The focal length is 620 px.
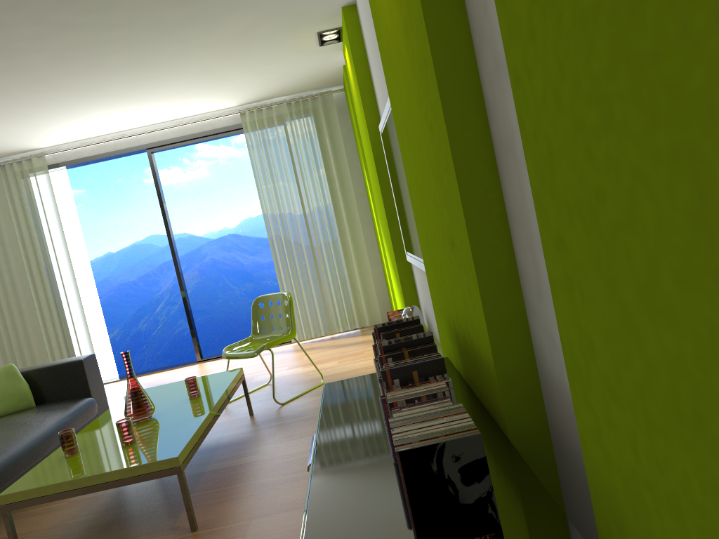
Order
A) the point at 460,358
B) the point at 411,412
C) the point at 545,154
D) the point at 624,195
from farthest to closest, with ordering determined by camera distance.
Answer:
the point at 460,358
the point at 411,412
the point at 545,154
the point at 624,195

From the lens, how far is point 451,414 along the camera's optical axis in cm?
123

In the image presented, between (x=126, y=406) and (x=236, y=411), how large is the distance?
1233mm

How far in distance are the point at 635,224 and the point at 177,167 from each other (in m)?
13.0

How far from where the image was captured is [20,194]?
21.9ft

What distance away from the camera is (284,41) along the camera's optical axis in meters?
4.75

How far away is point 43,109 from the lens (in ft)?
17.0

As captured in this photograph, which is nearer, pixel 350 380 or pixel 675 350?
pixel 675 350

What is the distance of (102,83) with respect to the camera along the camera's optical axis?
4.82 m

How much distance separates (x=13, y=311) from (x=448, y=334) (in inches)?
237

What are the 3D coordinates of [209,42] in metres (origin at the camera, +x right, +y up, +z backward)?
(-1.06, 1.61, -4.41)

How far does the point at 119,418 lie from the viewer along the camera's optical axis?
3.66 m

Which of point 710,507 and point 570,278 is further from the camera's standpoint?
point 570,278

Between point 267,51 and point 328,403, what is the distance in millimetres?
3560

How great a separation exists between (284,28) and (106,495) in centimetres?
326

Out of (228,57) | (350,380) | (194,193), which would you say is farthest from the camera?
(194,193)

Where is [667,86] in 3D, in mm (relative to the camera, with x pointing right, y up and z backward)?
(250, 148, -505)

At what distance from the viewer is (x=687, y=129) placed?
0.49 metres

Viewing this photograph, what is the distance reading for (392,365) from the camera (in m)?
1.71

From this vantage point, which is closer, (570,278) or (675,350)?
(675,350)

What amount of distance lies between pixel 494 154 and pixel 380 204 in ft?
10.8

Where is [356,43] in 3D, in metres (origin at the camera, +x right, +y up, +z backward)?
(-0.02, 1.56, -4.29)

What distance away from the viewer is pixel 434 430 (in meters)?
1.16
